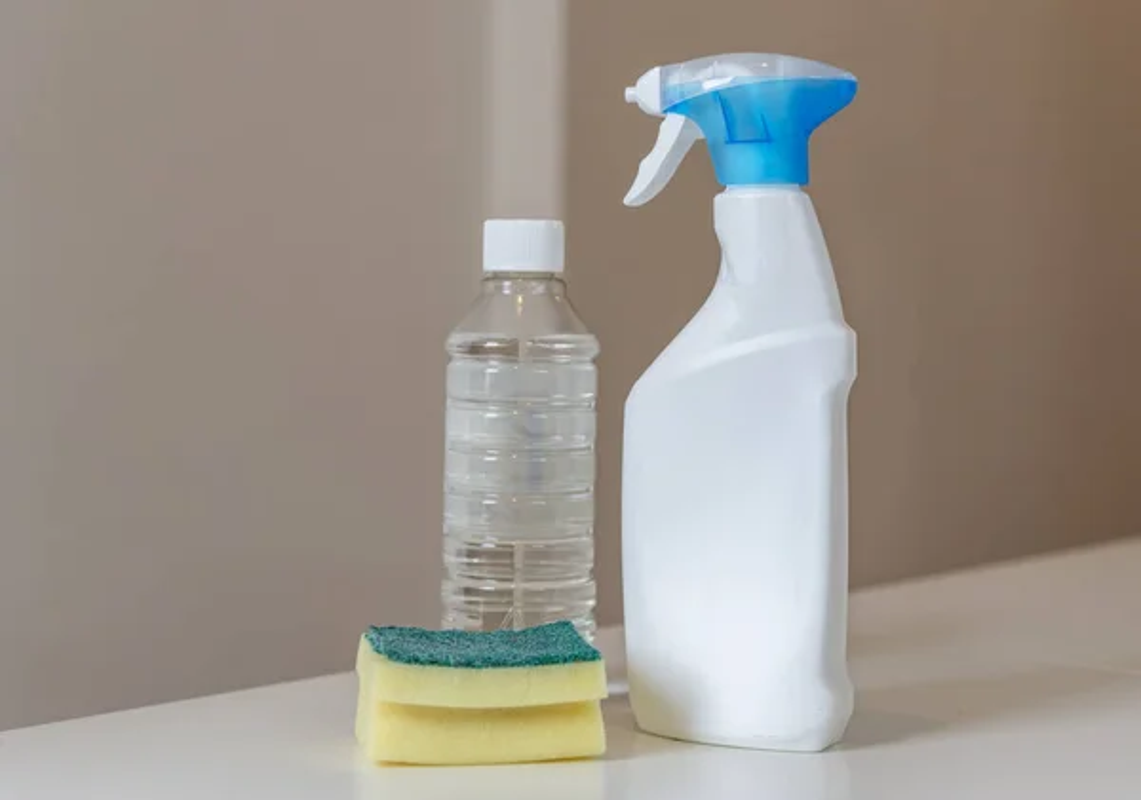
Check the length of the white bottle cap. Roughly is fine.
3 cm
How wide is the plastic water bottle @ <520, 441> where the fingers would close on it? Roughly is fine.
7 cm
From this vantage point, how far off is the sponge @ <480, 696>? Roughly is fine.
89 cm
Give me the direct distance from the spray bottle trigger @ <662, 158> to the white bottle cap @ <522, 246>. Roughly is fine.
7 cm
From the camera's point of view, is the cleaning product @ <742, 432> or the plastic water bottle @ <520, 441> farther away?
the plastic water bottle
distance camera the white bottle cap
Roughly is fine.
101 cm
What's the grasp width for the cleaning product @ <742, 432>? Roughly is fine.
8 cm
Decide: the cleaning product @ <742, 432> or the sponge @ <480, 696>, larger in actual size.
the cleaning product
